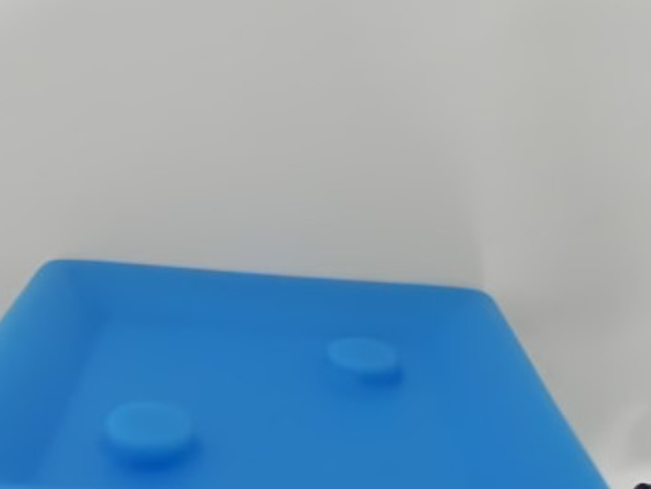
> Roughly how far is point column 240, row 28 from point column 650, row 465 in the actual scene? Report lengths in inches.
2.9
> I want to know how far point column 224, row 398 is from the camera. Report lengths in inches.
3.3
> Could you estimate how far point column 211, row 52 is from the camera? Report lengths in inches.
4.1
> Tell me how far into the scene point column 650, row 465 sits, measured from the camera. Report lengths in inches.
4.8
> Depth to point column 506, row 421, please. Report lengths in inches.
3.3
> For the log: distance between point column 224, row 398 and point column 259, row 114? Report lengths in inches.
1.4
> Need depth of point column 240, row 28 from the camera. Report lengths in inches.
4.1
